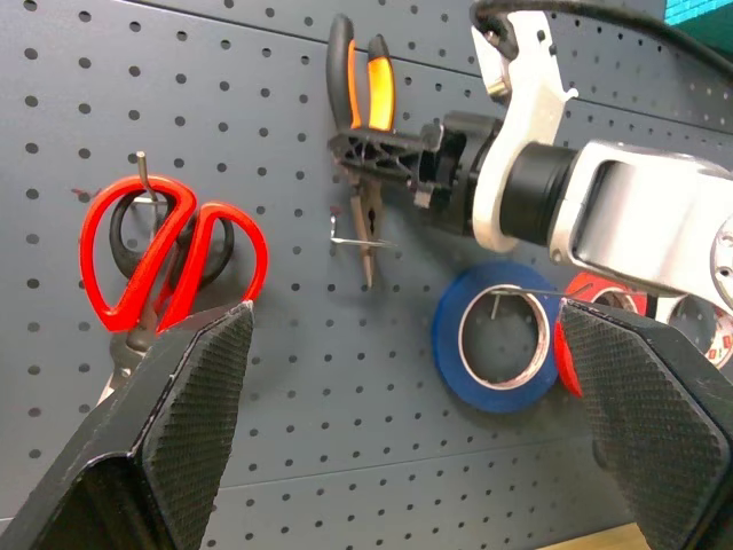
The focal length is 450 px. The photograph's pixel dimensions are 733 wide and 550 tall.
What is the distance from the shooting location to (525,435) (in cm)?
39.7

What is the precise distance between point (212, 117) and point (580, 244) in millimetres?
220

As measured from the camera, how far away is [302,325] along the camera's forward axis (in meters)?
0.313

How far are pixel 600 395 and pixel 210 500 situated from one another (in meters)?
0.077

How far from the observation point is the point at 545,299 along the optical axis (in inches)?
14.13

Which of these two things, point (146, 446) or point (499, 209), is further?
point (499, 209)

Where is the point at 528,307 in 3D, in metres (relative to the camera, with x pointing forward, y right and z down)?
(0.369, 0.134, 0.025)

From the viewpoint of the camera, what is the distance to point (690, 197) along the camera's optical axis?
0.163m

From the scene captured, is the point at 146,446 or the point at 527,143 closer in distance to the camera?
the point at 146,446

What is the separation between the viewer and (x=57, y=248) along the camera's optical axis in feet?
0.844

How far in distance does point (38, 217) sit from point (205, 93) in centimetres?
11.9

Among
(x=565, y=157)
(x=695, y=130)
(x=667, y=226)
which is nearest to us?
(x=667, y=226)

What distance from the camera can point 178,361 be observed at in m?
0.074

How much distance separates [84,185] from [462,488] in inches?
14.08

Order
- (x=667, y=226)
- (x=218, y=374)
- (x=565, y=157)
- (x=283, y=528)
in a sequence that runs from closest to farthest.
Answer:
(x=218, y=374) < (x=667, y=226) < (x=565, y=157) < (x=283, y=528)

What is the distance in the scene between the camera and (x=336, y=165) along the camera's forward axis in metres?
0.306

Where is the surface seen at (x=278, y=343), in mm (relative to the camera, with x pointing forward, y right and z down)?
(308, -58, 45)

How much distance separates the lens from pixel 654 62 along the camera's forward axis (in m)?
0.410

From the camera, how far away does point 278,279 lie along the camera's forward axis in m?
0.302

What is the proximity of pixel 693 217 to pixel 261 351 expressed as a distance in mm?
247

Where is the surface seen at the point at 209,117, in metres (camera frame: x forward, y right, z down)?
(0.277, -0.095, -0.098)

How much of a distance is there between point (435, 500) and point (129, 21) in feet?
1.316

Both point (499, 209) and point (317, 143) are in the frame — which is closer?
point (499, 209)
